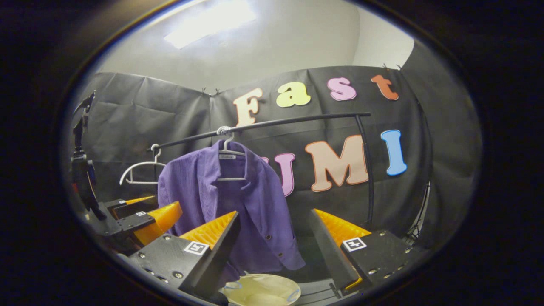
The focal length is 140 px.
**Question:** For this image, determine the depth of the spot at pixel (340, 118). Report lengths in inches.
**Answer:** 27.9in

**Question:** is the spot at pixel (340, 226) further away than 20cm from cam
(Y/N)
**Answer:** N

